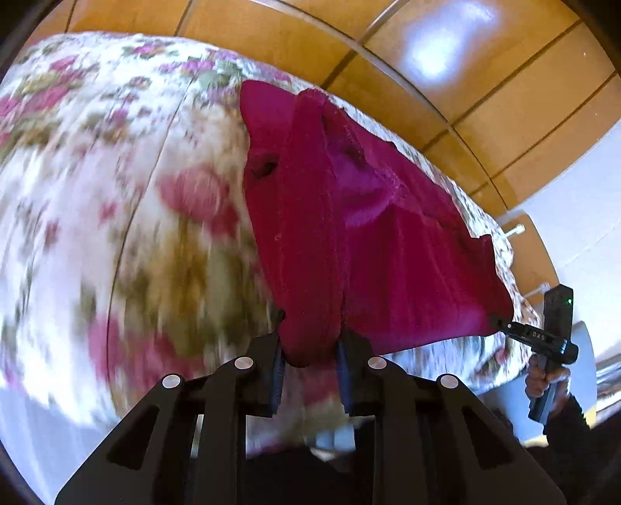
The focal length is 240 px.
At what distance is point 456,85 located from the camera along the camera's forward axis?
0.440 meters

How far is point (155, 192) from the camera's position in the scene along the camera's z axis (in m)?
0.129

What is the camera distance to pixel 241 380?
6.9 cm

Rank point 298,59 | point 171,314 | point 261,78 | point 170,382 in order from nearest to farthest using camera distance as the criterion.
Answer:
point 170,382 → point 171,314 → point 261,78 → point 298,59

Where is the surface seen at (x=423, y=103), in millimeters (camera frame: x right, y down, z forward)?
(316, -436, 512)

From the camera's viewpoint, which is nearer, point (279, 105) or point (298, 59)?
point (279, 105)

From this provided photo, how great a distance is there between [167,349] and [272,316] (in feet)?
0.215

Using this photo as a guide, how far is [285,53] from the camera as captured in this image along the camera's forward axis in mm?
392

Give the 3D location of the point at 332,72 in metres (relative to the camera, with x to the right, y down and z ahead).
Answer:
(0.051, -0.446, 0.445)

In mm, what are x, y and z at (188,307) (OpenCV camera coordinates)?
(-65, 26, 114)

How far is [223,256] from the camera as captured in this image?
5.45 inches

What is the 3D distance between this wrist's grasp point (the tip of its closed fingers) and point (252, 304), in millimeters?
36

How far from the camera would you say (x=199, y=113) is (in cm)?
19.5

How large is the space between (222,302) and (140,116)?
0.192 m

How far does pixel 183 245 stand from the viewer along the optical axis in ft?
0.413

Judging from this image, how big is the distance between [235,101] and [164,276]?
0.241 metres

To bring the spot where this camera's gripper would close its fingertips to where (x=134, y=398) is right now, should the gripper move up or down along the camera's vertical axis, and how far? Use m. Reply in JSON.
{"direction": "down", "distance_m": 0.034}

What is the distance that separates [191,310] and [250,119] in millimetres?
201

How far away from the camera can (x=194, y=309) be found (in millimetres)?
116

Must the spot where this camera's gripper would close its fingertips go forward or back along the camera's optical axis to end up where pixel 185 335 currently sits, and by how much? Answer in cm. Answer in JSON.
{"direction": "back", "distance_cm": 2.3}

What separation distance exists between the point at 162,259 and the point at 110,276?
3.3 centimetres

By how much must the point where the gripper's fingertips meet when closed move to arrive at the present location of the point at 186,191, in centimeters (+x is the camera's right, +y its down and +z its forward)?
(-8.4, -8.1, 1.3)

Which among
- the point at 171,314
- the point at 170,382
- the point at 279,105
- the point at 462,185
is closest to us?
the point at 170,382

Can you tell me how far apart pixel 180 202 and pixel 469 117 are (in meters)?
0.810

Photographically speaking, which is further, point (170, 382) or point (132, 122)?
point (132, 122)

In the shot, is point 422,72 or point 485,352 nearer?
point 485,352

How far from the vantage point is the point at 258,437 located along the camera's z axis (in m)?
0.110
